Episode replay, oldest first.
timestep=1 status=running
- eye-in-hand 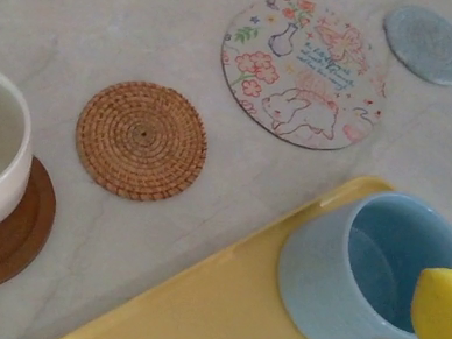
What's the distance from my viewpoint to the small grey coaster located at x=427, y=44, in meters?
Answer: 0.511 metres
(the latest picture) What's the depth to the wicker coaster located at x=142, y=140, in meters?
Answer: 0.372 metres
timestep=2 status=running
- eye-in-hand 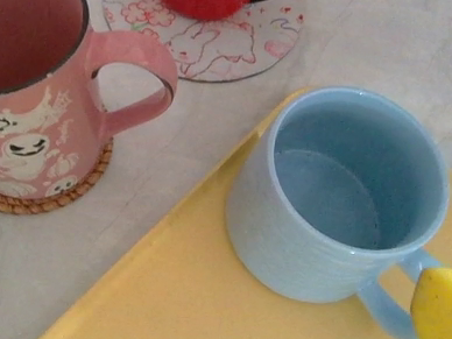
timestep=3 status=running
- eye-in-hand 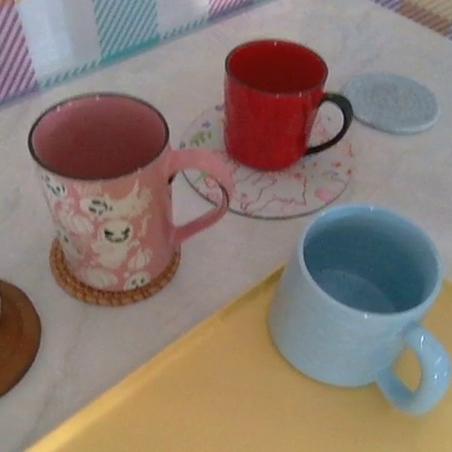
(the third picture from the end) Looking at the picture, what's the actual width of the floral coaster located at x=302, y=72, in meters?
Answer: 0.172 metres
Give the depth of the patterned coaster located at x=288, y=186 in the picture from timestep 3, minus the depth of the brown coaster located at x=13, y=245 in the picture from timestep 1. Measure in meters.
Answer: 0.153 metres
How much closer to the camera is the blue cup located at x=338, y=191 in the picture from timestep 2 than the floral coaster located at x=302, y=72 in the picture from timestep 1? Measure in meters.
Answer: 0.153 metres
